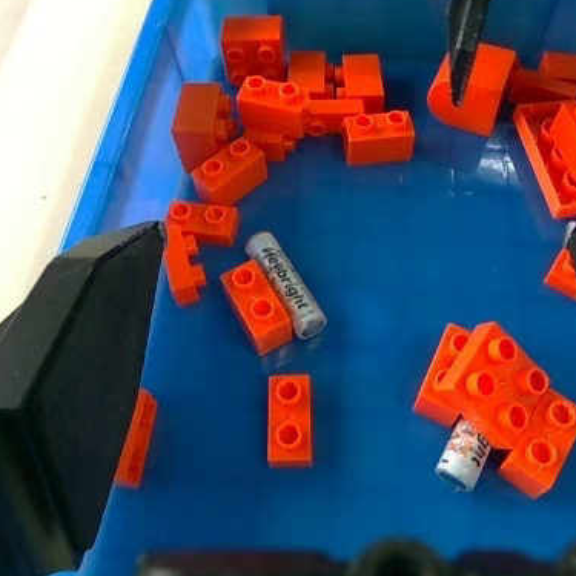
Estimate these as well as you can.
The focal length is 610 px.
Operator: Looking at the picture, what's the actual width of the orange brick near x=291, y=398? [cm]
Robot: 1.4
